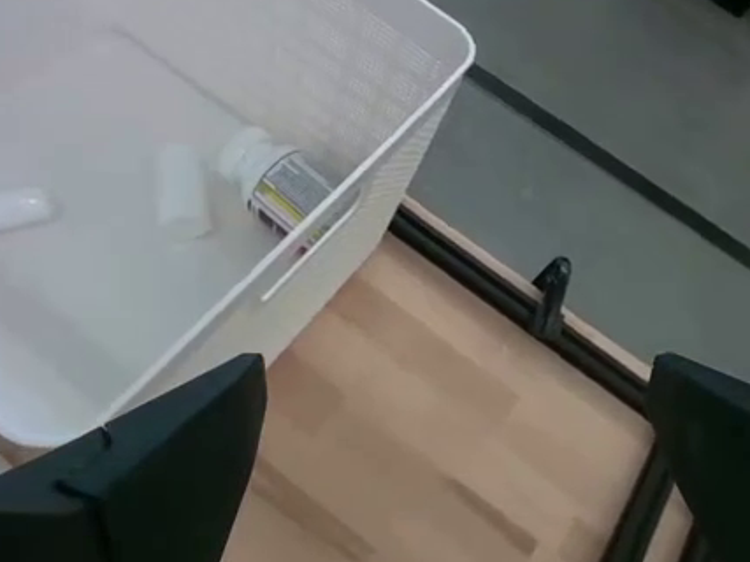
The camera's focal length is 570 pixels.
the white tube @ (183, 201) offset from fingertips along pointing direction	353 mm
the white tube @ (183, 201) horizontal side vs hand	left
